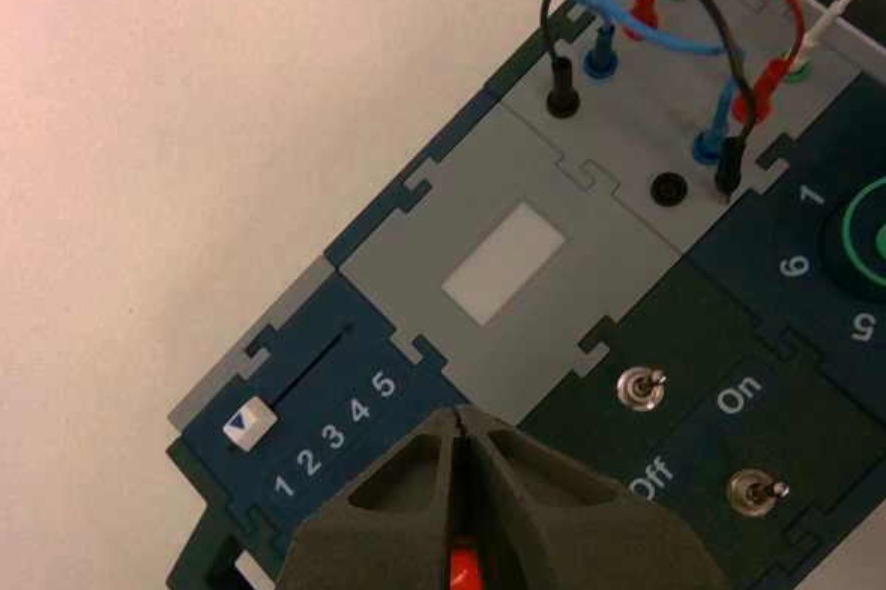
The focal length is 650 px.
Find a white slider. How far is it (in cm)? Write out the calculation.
Pixel: (248, 424)
Edge pixels: (231, 443), (268, 406)
Apparent span = sqrt((268 - 231)^2 + (443 - 406)^2) = 52 px
Actual span ≈ 2.1 cm
Distance from the camera = focal length * actual span / apparent span = 650 * 2.1 / 52 = 26.2 cm
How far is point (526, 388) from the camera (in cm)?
25.9
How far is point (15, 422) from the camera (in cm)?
39.8
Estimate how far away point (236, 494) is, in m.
0.276
